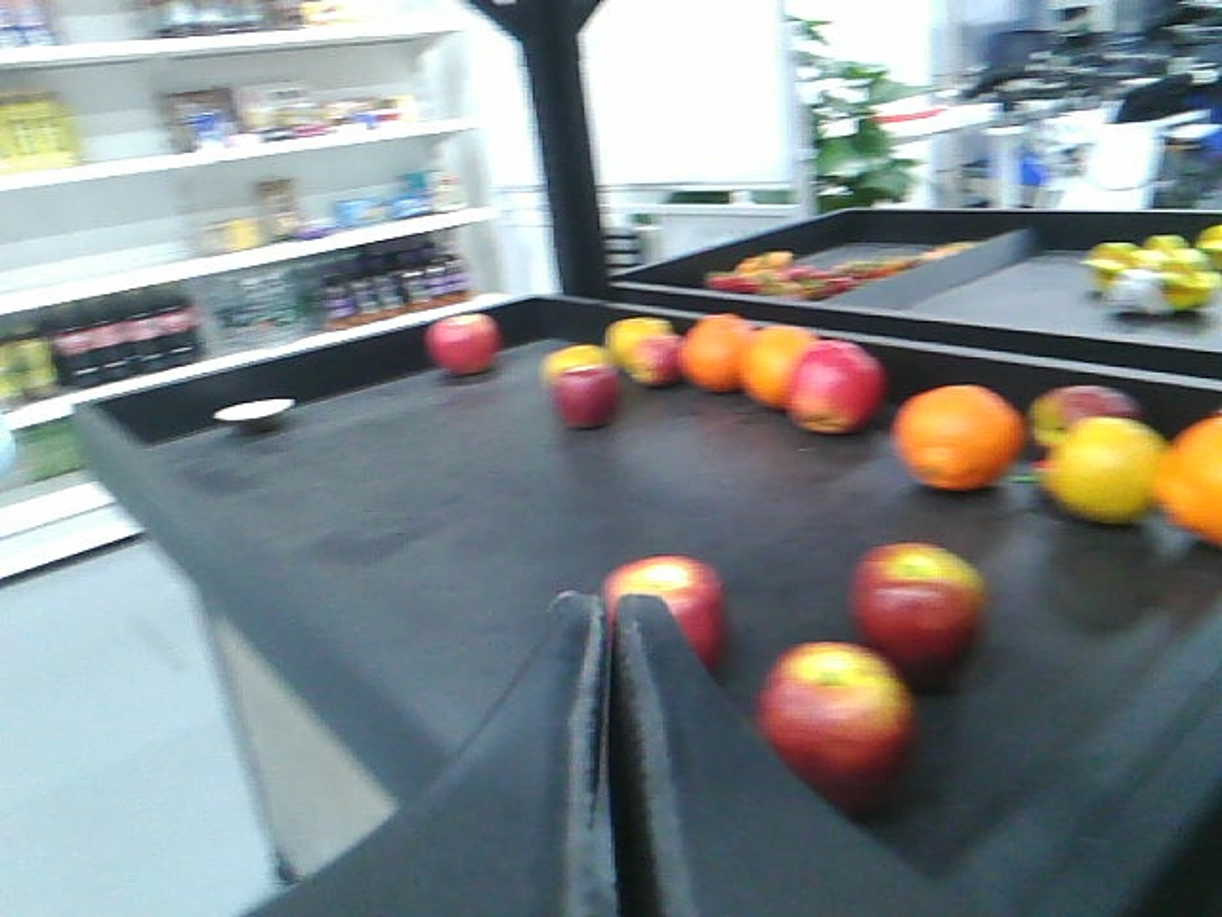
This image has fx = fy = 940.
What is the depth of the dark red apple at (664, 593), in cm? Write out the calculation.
True size: about 7.6 cm
Edge pixels: (617, 569), (722, 623)
Size in pixels = sqrt((722 - 617)^2 + (623 - 569)^2) = 118 px
Depth = focal length * true size / size in pixels = 940 * 7.6 / 118 = 60.5 cm
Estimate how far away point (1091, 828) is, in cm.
37.2
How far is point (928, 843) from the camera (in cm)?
45.7
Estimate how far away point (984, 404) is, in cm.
79.9
